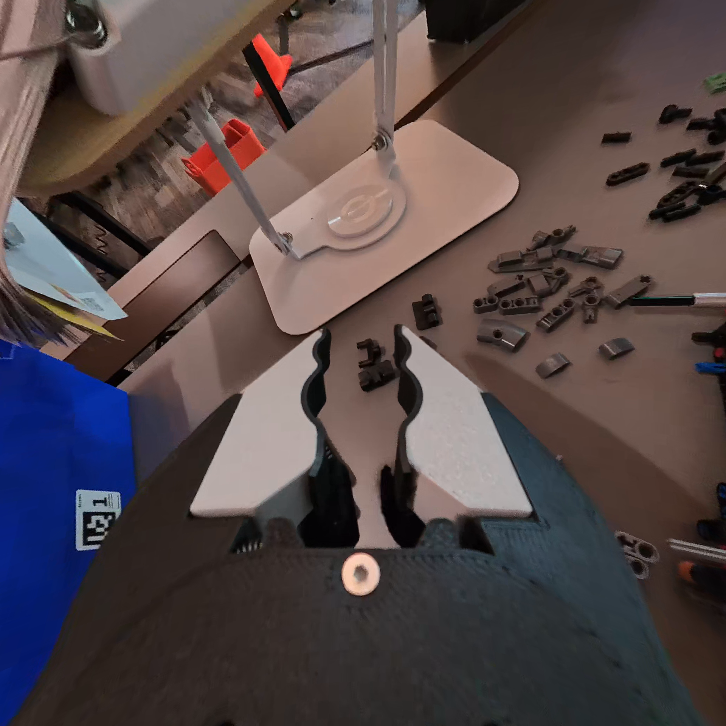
Input: Estimate the distance from the camera to the spot at <157, 205>. (in cm) No need to be exact. Answer in JSON.
Output: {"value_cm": 239}
Input: Which is the far one, the spot at <201, 405> or the spot at <721, 381>? Answer in JSON.
Output: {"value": "spot at <201, 405>"}
Input: Quick one: the spot at <232, 536> or the spot at <414, 33>, which is farther out from the camera? Answer in JSON.
Output: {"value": "spot at <414, 33>"}
Input: Could you estimate how far the spot at <408, 202> is from the camera (cm)? No need to be exact. Answer in JSON.
Output: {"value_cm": 27}
Input: How far back from the lens is the spot at <521, 161> (cm)? No need to be exact. Answer in JSON.
Output: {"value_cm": 25}
Input: Let me check the distance from the spot at <157, 205> to the spot at <232, 536>. (in cm) No need to be exact. Answer in JSON.
Output: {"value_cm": 309}
